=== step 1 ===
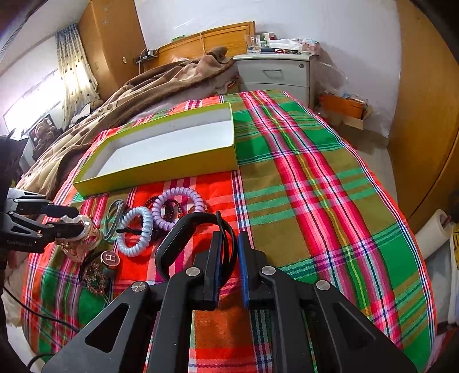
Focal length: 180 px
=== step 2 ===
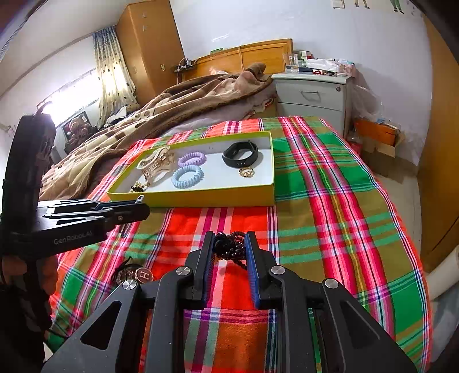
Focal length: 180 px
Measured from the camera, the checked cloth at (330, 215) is 0.177 metres away.
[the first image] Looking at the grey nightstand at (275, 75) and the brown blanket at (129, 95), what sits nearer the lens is the grey nightstand.
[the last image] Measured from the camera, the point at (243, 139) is 0.312 metres away.
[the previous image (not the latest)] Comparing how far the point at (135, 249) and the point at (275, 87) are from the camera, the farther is the point at (275, 87).
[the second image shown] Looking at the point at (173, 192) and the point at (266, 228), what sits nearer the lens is the point at (266, 228).
